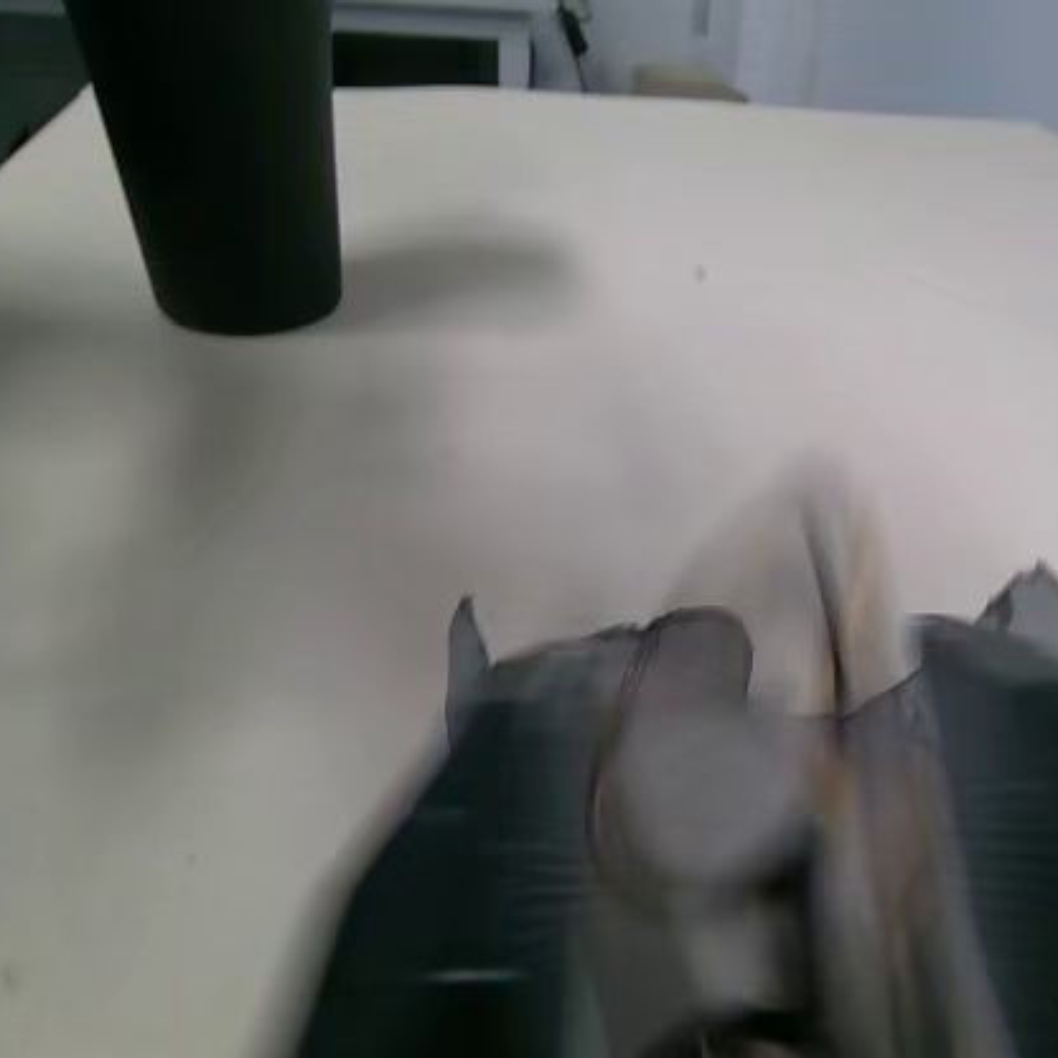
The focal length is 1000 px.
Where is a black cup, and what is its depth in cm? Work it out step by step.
Location: (240, 184)
Edges: (119, 169), (330, 160)
Size in pixels = √((330 - 119)² + (169 - 160)²) = 211 px
Physical size ≈ 5.9 cm
Distance from the camera = focal length × physical size / size in pixels = 1000 × 5.9 / 211 = 28.0 cm
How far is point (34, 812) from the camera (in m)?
0.164
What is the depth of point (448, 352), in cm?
31.2
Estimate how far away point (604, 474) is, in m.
0.261
